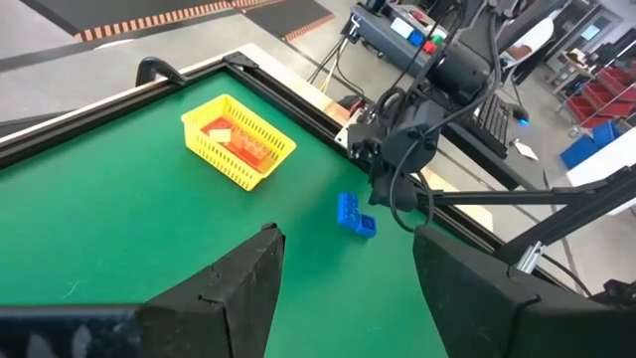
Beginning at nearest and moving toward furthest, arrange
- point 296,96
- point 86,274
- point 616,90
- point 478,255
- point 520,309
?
point 520,309
point 478,255
point 86,274
point 296,96
point 616,90

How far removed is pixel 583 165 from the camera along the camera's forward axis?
11.725ft

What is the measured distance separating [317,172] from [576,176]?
164.89 inches

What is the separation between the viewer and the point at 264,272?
8.2 cm

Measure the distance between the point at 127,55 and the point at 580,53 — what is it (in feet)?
17.910

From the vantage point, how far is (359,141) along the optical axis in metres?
0.469

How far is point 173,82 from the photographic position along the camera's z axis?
22.67 inches

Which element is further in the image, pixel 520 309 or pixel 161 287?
pixel 161 287

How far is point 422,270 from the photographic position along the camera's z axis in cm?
9.8

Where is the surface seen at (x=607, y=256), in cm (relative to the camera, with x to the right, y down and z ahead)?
(267.7, 69.1, 297.3)

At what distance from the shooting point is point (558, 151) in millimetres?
4070

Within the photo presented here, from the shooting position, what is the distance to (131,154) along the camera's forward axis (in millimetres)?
462

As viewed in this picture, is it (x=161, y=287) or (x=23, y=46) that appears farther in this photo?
(x=23, y=46)

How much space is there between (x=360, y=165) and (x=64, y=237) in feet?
1.669

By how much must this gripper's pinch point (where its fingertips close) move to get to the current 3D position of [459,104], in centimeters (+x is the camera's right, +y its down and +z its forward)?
(16.4, -11.6, 29.2)

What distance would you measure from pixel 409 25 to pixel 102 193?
0.910 meters

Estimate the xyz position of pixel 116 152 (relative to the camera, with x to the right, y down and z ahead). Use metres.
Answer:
(-0.290, -0.042, 0.454)

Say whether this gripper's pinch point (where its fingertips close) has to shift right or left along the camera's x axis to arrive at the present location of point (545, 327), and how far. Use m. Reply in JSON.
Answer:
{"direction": "right", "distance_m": 0.027}

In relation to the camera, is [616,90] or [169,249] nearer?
[169,249]

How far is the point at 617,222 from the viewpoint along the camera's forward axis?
362.7 cm

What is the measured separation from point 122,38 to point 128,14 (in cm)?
30.0

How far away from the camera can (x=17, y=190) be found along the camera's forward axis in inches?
14.40

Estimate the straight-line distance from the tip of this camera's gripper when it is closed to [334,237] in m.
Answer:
0.436

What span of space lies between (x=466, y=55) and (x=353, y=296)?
35.9cm

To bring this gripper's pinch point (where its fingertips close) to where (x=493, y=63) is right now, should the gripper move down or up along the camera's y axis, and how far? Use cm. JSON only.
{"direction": "up", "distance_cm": 16.3}

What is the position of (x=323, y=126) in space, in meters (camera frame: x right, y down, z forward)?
(0.005, -0.122, 0.715)

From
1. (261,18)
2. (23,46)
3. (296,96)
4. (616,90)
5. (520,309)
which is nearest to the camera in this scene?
(520,309)
